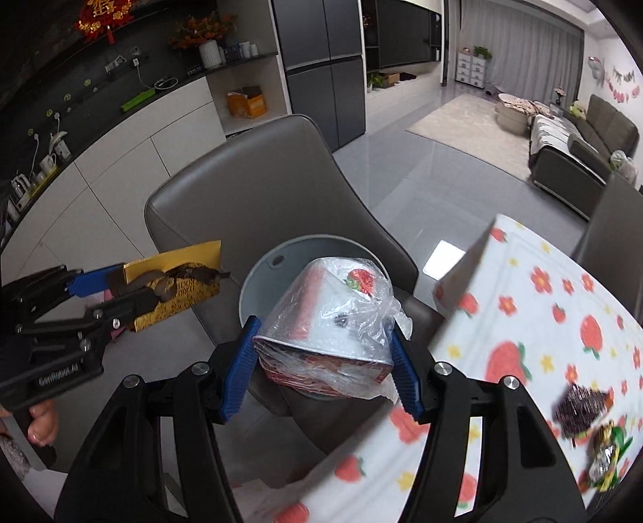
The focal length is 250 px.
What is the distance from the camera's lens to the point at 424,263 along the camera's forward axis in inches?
48.32

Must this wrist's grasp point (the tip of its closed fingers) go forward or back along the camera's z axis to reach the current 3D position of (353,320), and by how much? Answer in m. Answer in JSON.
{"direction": "back", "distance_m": 0.024}

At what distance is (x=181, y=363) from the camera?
0.995 meters

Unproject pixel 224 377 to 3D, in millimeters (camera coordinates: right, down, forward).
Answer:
(-32, 39, 71)

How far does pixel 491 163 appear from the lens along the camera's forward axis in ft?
5.608

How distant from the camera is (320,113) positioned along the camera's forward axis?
1.578m

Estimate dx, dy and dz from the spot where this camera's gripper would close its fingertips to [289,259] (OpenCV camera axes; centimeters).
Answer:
(-5.7, -3.5, 30.1)

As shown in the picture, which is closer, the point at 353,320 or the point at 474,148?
the point at 353,320

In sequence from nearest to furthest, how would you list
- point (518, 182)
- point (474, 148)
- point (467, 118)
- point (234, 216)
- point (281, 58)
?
point (234, 216)
point (281, 58)
point (518, 182)
point (474, 148)
point (467, 118)

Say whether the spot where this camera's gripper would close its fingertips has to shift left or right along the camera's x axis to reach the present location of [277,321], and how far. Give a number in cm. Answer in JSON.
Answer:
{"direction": "left", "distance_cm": 2.0}

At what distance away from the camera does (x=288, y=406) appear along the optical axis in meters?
0.485

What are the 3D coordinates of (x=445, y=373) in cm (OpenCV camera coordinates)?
(4.2, 3.9, 6.9)

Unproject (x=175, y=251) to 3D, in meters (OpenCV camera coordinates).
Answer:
(-0.103, -0.005, 0.154)

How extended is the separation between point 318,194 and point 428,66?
444.7 centimetres

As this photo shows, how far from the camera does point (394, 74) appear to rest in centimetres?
237.5

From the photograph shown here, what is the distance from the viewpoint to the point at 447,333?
0.903 ft

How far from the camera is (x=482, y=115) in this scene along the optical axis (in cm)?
243.6

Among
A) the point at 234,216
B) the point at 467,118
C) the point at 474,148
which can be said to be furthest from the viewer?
the point at 467,118

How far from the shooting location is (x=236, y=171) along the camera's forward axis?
39.7 cm

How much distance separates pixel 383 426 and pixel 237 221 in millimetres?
391

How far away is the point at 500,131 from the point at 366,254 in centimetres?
314.9

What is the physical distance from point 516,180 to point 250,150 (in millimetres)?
2194

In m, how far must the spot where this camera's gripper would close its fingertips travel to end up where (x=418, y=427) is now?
0.202

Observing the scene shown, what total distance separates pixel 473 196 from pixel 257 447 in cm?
193.9

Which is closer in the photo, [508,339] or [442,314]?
[508,339]

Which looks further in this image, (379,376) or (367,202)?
(367,202)

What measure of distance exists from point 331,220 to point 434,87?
437.1 cm
